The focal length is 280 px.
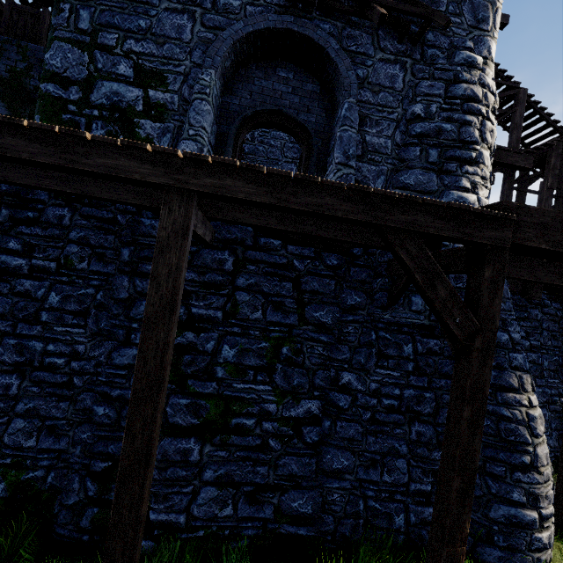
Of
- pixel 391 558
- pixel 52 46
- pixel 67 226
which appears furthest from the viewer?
pixel 52 46

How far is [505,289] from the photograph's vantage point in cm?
596

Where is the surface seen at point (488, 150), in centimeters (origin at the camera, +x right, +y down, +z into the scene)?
(485, -306, 659)

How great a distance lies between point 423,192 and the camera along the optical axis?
20.3ft

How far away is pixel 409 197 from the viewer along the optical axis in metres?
3.34

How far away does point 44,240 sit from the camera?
5.26m

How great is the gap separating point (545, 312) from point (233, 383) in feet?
34.9

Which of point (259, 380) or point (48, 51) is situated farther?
point (48, 51)

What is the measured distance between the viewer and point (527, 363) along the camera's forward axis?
18.5 ft

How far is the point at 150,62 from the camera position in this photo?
5.89m

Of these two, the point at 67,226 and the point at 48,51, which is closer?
the point at 67,226

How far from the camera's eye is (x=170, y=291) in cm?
318

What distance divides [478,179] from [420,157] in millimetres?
1389

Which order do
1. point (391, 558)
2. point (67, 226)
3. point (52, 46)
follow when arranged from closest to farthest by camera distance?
point (391, 558) → point (67, 226) → point (52, 46)

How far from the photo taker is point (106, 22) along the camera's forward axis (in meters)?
5.80

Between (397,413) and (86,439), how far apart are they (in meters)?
5.60

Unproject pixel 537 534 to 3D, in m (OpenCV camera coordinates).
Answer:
(4.49, 4.44, 4.94)

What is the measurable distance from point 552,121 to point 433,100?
9.93 metres

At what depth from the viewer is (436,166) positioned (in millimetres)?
6301

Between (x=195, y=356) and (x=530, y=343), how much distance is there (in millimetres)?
10416

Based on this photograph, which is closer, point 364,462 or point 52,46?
point 364,462

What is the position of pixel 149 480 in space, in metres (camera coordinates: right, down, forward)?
(-1.52, 2.30, 3.25)

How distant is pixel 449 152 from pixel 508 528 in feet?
24.0
